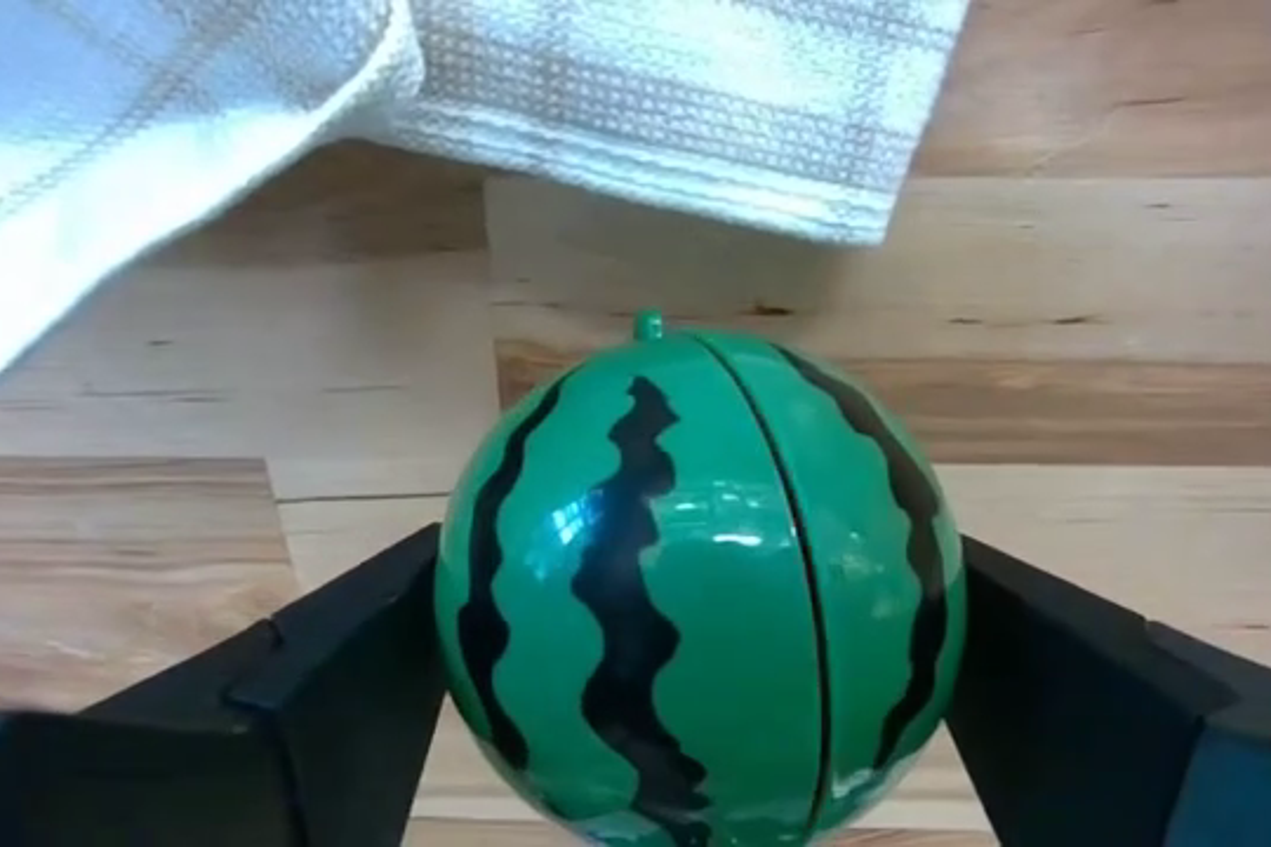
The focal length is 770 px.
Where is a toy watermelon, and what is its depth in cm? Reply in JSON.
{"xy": [700, 572], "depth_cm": 6.8}
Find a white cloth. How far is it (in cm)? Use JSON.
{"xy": [83, 118], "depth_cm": 7.8}
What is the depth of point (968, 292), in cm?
10.7
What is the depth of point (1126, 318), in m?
0.11
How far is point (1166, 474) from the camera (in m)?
0.12
